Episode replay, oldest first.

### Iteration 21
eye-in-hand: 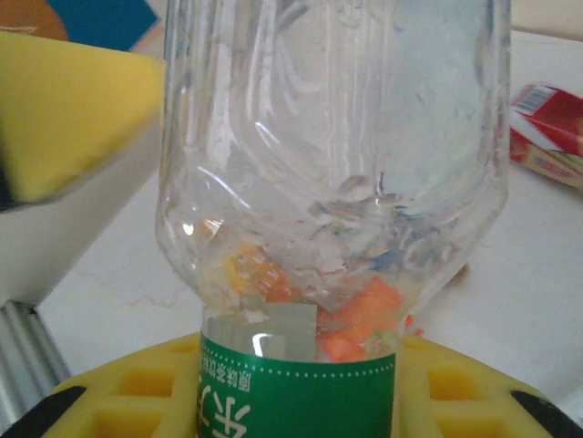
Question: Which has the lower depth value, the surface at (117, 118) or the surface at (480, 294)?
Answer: the surface at (117, 118)

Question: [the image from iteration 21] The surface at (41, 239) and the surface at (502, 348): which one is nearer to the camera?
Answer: the surface at (502, 348)

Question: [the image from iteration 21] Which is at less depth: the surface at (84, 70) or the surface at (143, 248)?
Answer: the surface at (84, 70)


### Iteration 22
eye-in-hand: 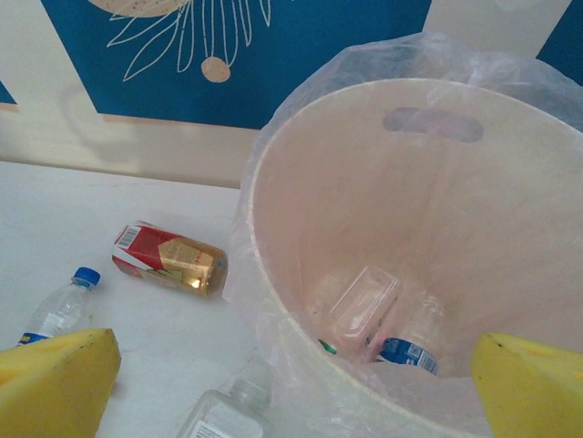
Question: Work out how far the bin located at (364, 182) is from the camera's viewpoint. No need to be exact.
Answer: 37 centimetres

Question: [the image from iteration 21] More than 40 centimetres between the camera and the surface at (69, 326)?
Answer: yes

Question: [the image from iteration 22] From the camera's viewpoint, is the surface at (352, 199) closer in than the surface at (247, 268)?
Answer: no

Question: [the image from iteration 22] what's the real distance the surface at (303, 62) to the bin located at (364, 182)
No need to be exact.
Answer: 16 centimetres

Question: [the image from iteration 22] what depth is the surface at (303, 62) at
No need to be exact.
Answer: 41 centimetres

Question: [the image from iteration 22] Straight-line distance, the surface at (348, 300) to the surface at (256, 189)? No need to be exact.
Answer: 29 centimetres

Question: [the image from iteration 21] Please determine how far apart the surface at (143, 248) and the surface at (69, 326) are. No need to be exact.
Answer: 15 centimetres

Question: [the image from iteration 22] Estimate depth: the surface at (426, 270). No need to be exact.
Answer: 45 centimetres

